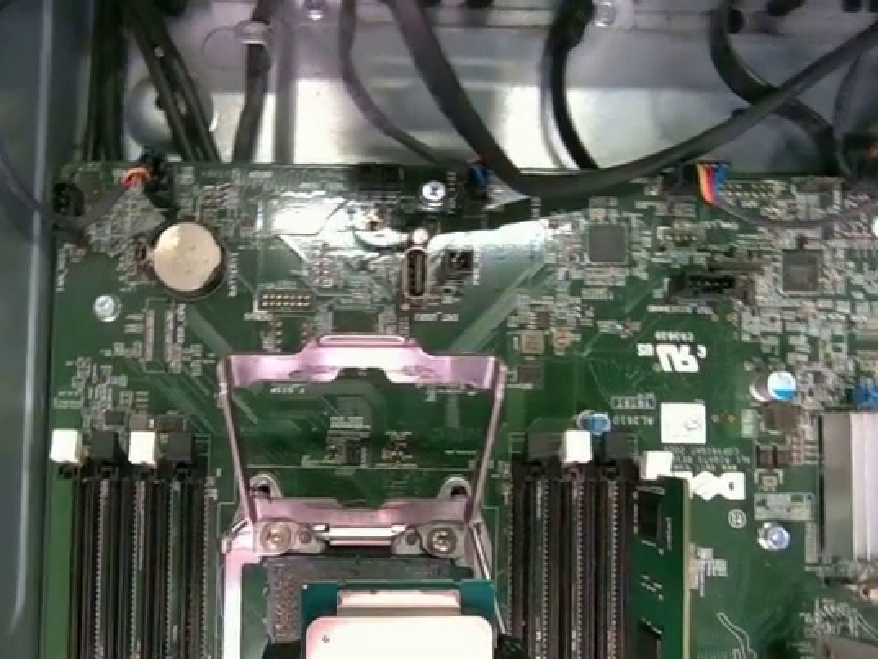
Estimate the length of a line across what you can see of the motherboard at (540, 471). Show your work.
True size ~ 22.4 cm
Edge pixels: (51, 457), (871, 481)
Size in the image = sqrt((871 - 51)**2 + (481 - 457)**2) = 820 px
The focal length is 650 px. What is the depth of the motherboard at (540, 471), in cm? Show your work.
Distance from the camera = focal length * true size / size in the image = 650 * 22.4 / 820 = 17.8 cm
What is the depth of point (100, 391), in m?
0.19
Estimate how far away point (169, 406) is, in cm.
18.7
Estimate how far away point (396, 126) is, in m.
0.21
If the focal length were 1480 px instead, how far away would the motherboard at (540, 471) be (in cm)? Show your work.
Distance from the camera = focal length * true size / size in the image = 1480 * 22.4 / 820 = 40.4 cm
